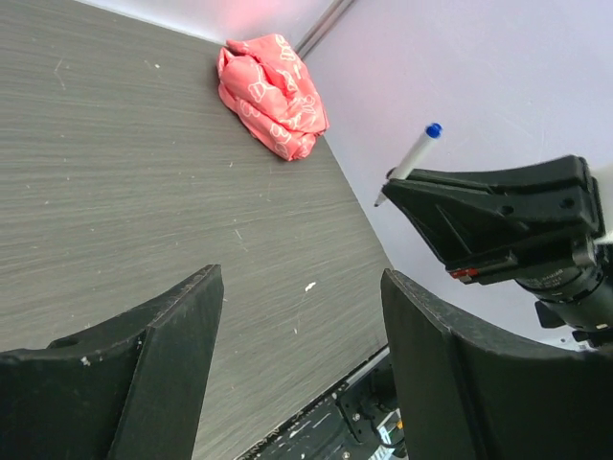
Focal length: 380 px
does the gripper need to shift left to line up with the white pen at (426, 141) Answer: No
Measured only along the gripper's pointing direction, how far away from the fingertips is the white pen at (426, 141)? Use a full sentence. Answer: In the pointing direction, the distance still to close between the jaws and the white pen at (426, 141) is 0.106 m.
